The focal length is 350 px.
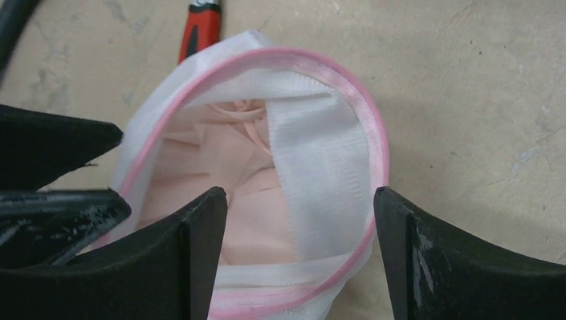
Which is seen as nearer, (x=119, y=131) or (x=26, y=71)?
(x=119, y=131)

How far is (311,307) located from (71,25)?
1.334 feet

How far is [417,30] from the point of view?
8.53 inches

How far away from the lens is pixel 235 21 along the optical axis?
0.941ft

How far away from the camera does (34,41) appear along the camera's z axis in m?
0.43

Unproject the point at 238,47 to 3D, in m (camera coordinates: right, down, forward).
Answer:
(-0.022, -0.056, 0.176)

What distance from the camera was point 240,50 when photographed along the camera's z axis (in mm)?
173

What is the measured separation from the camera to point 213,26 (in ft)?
0.94

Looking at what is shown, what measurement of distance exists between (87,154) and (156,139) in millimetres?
52

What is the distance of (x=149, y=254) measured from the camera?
8.0 cm

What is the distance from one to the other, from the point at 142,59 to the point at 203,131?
18.9 cm

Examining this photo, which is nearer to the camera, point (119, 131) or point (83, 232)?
point (83, 232)

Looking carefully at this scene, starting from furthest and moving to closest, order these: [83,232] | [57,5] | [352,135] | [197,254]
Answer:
[57,5] > [352,135] > [83,232] > [197,254]

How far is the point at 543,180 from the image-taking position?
0.18 metres

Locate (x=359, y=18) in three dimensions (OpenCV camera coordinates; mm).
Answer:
(53, -97, 236)

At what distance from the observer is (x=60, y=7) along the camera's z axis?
16.11 inches

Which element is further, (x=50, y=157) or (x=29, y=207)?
(x=50, y=157)

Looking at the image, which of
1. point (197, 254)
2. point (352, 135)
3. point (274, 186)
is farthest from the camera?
point (274, 186)

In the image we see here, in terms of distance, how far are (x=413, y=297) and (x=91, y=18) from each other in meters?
0.42

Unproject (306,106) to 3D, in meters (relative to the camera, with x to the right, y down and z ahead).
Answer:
(0.012, -0.026, 0.170)

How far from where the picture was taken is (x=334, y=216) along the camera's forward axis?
165mm

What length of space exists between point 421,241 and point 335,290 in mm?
85

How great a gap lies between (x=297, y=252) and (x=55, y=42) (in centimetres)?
40.3
